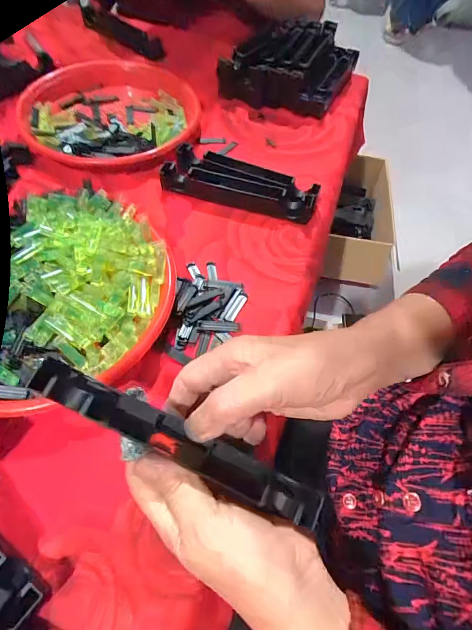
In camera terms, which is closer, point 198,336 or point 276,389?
point 276,389

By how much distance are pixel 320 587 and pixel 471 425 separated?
0.446ft

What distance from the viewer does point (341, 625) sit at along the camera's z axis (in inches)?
8.10

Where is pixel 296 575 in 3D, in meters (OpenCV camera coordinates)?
(0.034, 0.146, 0.208)

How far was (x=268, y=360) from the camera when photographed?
223mm

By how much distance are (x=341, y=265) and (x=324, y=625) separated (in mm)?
874

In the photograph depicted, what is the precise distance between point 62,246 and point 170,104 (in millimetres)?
319

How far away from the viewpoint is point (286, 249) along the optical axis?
1.486ft

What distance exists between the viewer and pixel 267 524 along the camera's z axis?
0.735 ft

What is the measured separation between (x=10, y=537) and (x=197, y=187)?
15.63 inches

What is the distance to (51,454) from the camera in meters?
0.32

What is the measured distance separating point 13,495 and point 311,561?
23.8 centimetres

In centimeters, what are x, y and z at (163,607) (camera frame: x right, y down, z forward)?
(-5.3, 21.2, 27.0)

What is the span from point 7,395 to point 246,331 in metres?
0.23

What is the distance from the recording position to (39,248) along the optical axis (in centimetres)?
37.8

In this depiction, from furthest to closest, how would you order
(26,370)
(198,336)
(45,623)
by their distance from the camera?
1. (198,336)
2. (26,370)
3. (45,623)

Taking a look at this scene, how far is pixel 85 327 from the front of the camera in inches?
13.58

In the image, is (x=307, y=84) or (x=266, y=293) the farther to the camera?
(x=307, y=84)

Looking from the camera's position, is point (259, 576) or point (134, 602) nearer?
point (259, 576)

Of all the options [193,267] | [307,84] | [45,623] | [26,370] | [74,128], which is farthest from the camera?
[307,84]

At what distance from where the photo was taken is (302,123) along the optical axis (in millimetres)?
605

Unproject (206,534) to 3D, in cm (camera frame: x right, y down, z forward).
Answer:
(-1.7, 12.6, 21.4)

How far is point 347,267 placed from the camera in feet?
3.29
